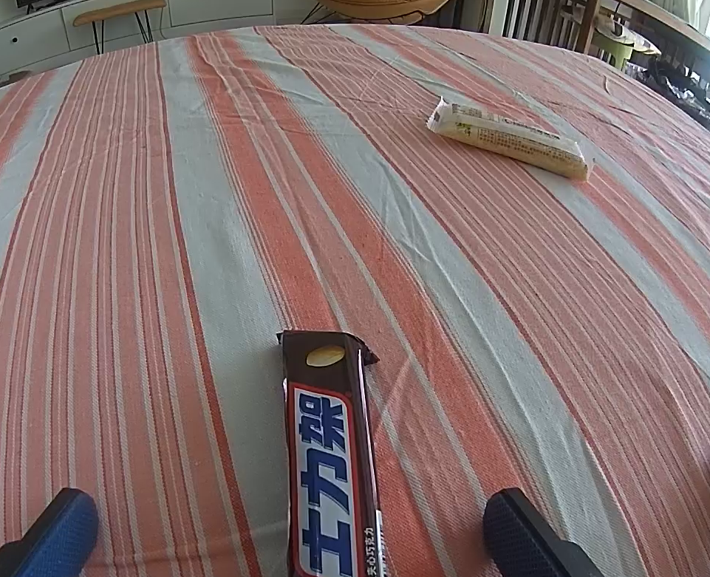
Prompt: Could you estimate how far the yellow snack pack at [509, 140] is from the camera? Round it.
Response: 25 cm

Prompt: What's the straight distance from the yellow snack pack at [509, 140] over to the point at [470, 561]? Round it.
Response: 23 cm

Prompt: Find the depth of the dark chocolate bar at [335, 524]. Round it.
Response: 9 cm

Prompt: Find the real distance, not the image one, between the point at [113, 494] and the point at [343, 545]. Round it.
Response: 6 cm

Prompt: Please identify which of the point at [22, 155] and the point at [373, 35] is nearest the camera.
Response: the point at [22, 155]

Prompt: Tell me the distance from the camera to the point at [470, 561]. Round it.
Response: 10 cm

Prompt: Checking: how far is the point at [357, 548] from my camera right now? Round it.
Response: 8 cm

